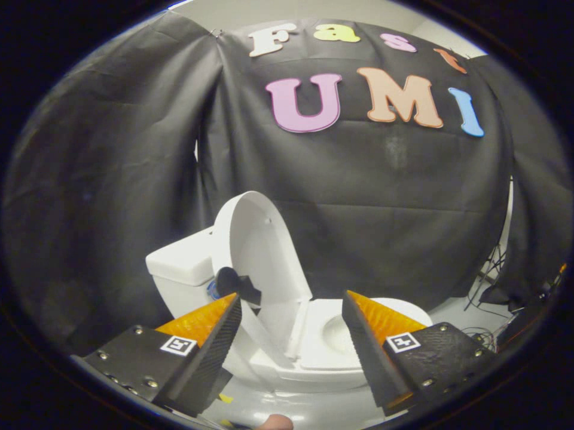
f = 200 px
What is the depth value of pixel (134,227), in centimetres?

Around 53.8 centimeters.

Straight-line distance, pixel (147,190) to pixel (211,104), in centimetres?

Around 52.6 centimeters.

I'd like the distance from the camera to pixel (200,276). Report lengths in centimetres.

Around 24.1 centimeters.

What's the length of the vector from pixel (390,257) to pixel (365,162), in centimetres?

Around 46.4 centimeters.

Find the depth of pixel (365,162). Report lengths in centimetres.

Around 70.3 centimeters.

Tell me the distance from the viewpoint to pixel (390,257). Report lengths in centimetres.

Around 73.3 centimeters.

How far off is pixel (332,210) from whoever took this picture, in centimetres?

Around 77.2 centimeters.

